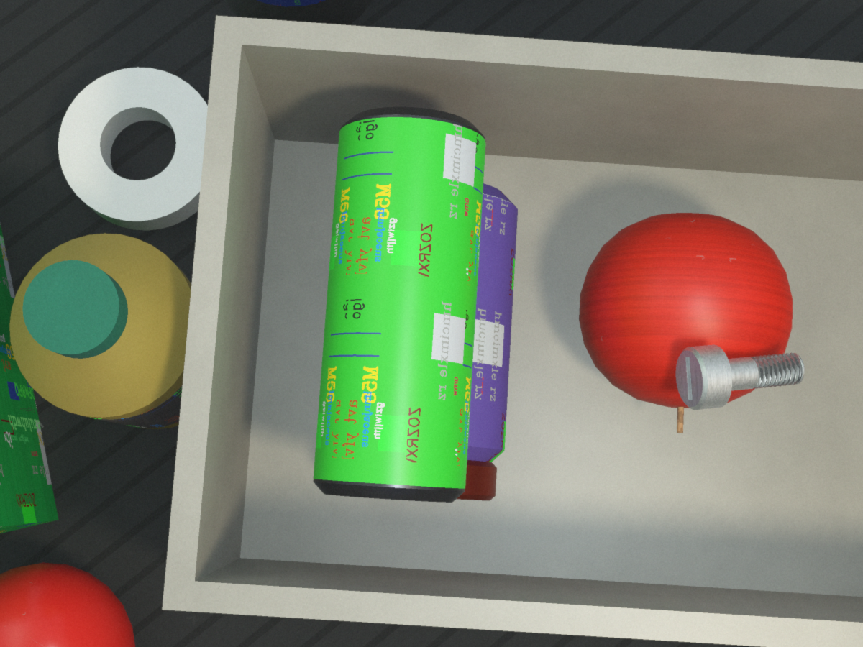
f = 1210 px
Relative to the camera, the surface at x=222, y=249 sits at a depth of four hundred four millimetres.
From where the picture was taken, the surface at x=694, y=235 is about four hundred fifty-two millimetres away.
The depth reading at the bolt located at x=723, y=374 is four hundred twenty-five millimetres.
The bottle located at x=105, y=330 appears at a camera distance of three hundred seventy-eight millimetres.
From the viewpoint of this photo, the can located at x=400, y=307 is four hundred three millimetres away.
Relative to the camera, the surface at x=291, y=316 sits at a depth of five hundred twenty millimetres.
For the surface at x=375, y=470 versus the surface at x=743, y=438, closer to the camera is the surface at x=375, y=470.
